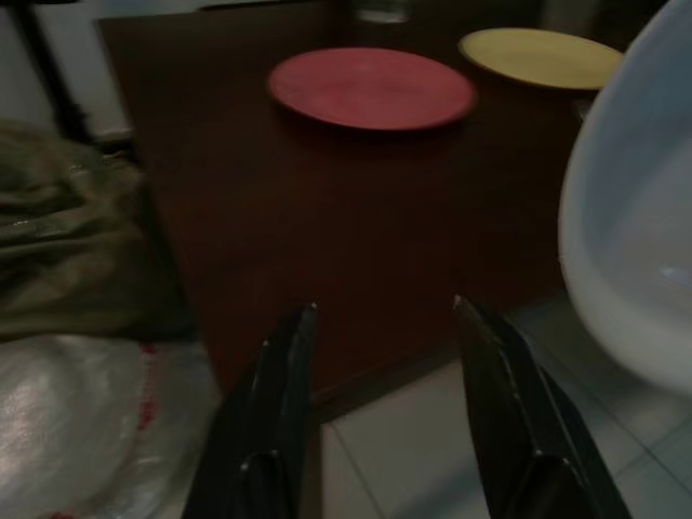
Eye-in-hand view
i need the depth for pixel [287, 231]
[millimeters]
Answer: From the viewpoint of this photo, pixel [287, 231] is 308 mm away.
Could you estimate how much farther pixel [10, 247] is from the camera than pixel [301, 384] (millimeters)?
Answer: The front-to-back separation from pixel [301, 384] back to pixel [10, 247] is 555 mm.
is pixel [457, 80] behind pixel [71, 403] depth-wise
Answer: No.
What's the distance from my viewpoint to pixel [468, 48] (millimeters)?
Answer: The camera is separated from pixel [468, 48] by 608 mm.
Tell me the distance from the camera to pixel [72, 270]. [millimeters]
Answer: From the look of it, pixel [72, 270] is 687 mm from the camera.
